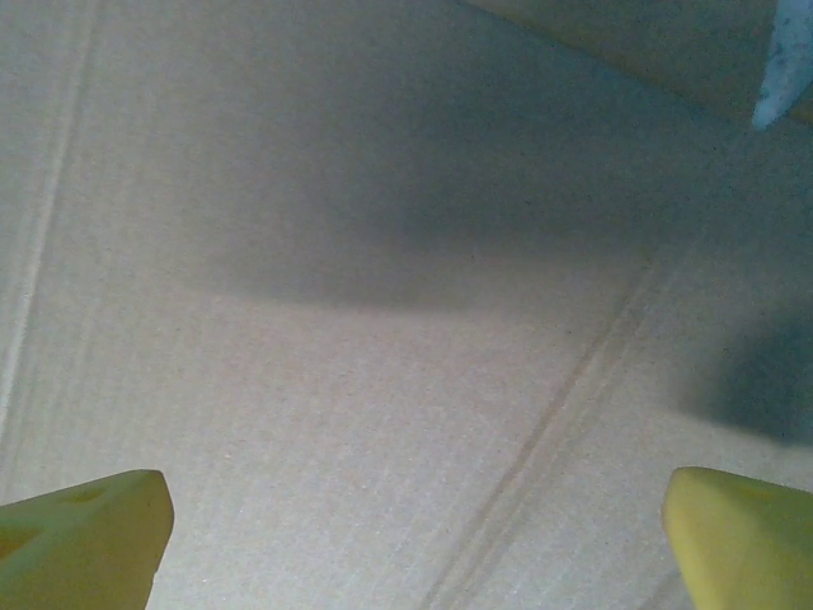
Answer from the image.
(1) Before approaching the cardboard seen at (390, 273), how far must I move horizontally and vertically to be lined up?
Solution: 6 mm to the left, then 24 mm up
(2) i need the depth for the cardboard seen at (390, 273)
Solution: 127 mm
